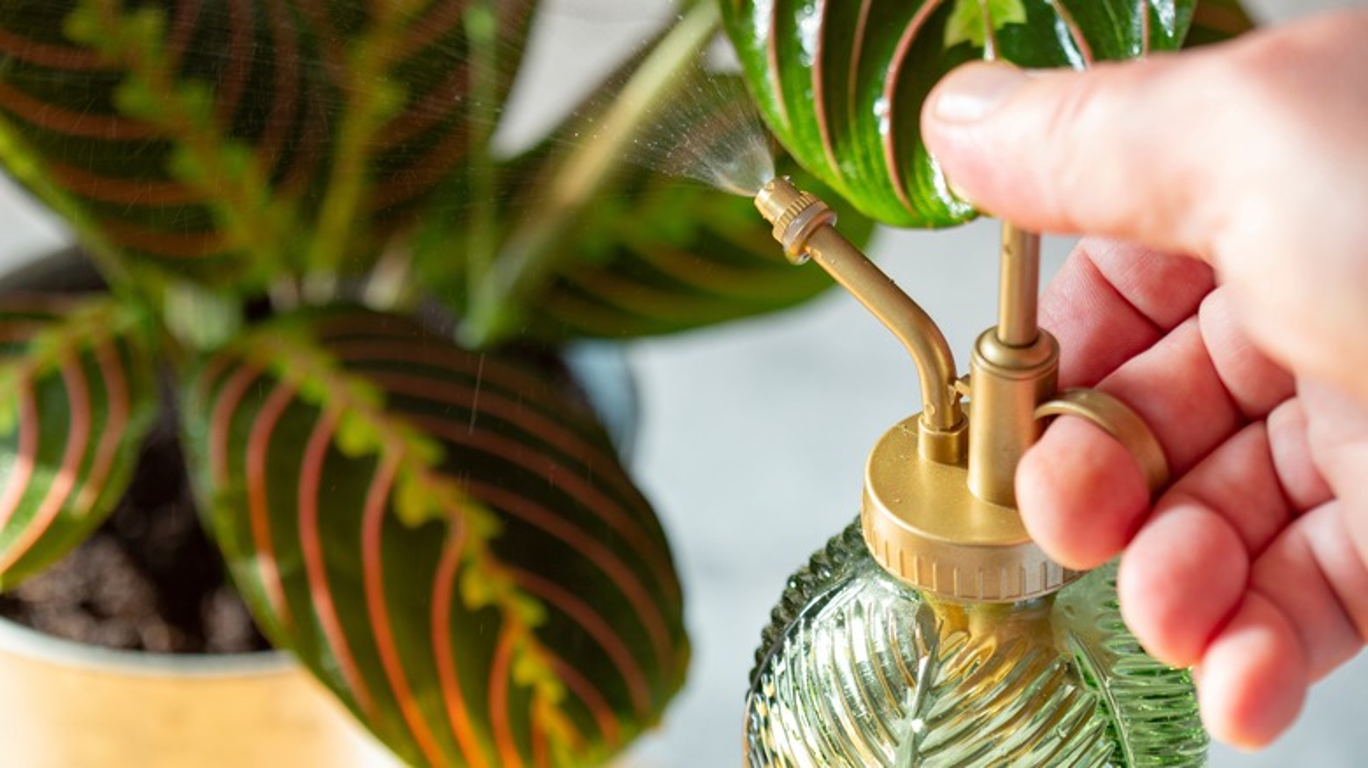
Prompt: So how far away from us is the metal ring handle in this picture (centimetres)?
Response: 43.9 cm

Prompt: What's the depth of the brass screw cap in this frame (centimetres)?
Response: 44.0 cm

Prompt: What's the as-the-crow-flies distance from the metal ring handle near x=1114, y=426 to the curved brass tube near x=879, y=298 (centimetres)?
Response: 4.7 cm

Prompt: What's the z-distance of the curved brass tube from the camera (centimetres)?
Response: 43.5 cm

